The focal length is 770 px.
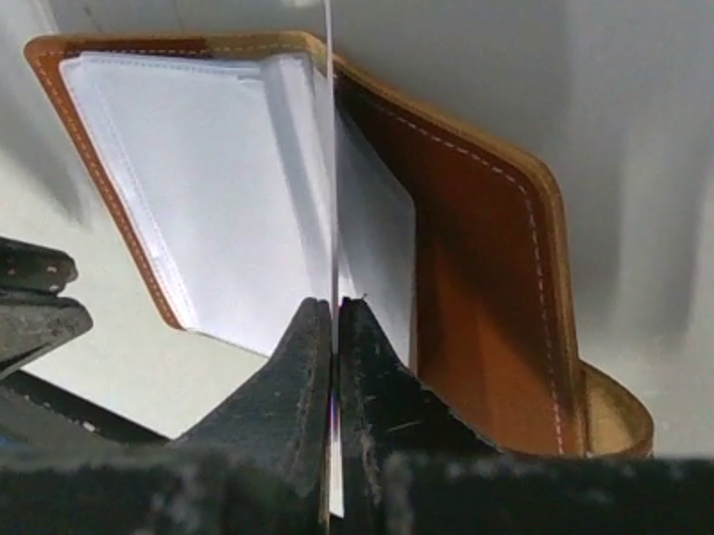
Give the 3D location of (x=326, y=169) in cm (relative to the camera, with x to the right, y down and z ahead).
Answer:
(-0.6, -2.1, 16.1)

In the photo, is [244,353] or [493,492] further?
[244,353]

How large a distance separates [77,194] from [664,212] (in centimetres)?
17.7

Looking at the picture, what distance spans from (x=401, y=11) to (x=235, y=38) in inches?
1.59

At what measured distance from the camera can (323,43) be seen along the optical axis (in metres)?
0.155

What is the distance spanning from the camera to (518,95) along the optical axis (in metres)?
0.142

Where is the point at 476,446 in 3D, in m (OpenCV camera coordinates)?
(0.012, 0.018, 0.081)

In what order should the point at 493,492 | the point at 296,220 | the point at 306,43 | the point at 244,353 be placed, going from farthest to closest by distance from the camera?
the point at 244,353 > the point at 296,220 > the point at 306,43 > the point at 493,492

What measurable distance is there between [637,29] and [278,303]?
0.115 metres

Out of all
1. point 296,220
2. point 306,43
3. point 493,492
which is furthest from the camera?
point 296,220

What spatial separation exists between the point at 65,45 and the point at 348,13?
0.271 ft

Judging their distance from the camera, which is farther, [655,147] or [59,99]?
[59,99]

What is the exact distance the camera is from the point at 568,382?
15.9 cm

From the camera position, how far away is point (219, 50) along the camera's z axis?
0.166m

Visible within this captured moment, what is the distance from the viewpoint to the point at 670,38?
0.400 feet

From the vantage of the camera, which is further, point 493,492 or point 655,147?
point 655,147

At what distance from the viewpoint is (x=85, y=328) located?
0.235 meters

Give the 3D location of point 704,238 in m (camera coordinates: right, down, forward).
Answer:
(0.063, -0.005, 0.141)

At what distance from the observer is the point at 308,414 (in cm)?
9.0

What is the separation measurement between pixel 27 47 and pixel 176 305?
0.277ft

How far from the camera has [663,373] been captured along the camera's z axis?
165 millimetres

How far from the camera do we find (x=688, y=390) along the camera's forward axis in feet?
0.541
